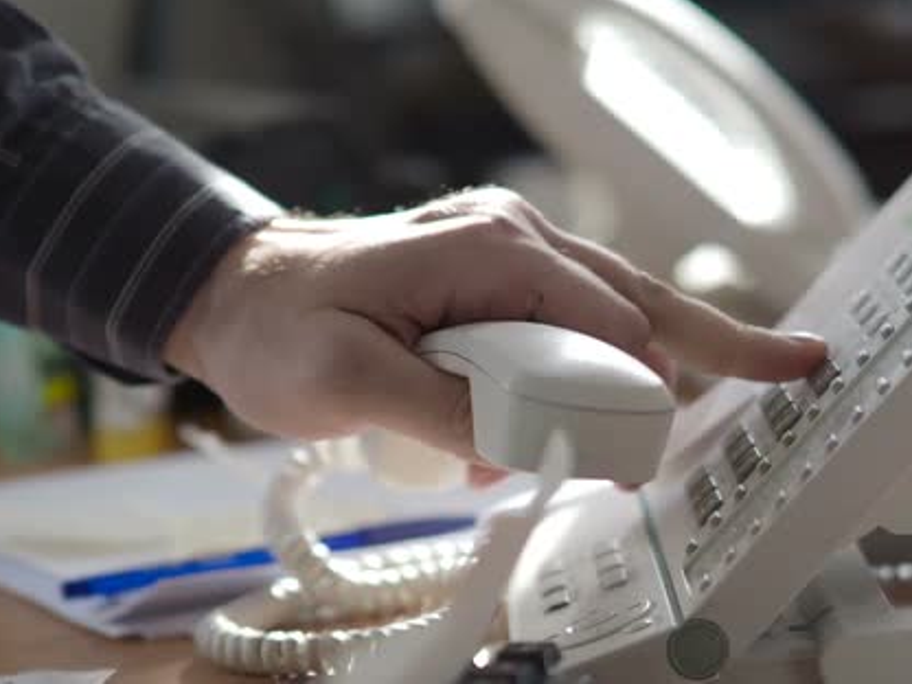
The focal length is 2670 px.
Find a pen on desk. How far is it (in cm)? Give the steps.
Location: (257, 557)
Opposite edges: (64, 593), (472, 518)
Size in pixels = sqrt((472 - 64)^2 + (593 - 518)^2) = 415 px
Actual size ≈ 13.0 cm
Depth = focal length * actual size / size in pixels = 2670 * 13.0 / 415 = 83.6 cm
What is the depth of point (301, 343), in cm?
71.3
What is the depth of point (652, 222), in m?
1.138
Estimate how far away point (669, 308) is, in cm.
76.3
